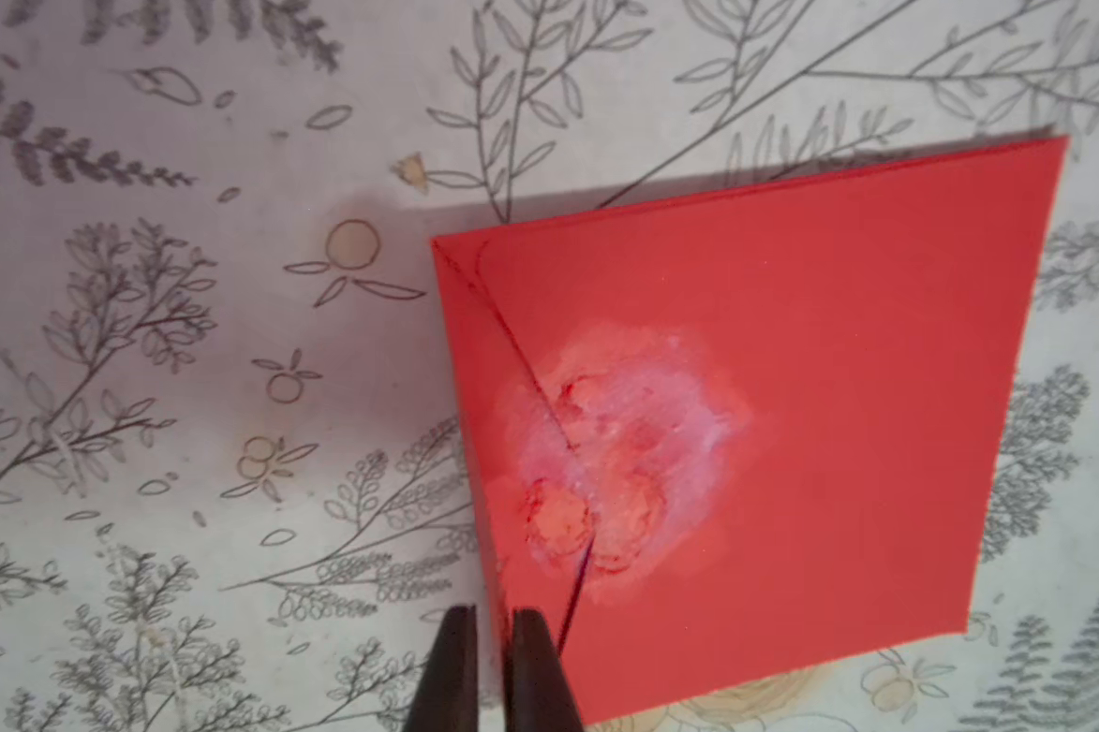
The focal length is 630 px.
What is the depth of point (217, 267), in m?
0.097
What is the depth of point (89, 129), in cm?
8.8
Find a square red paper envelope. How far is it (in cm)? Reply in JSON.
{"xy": [736, 364], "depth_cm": 11.3}
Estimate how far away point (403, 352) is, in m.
0.106
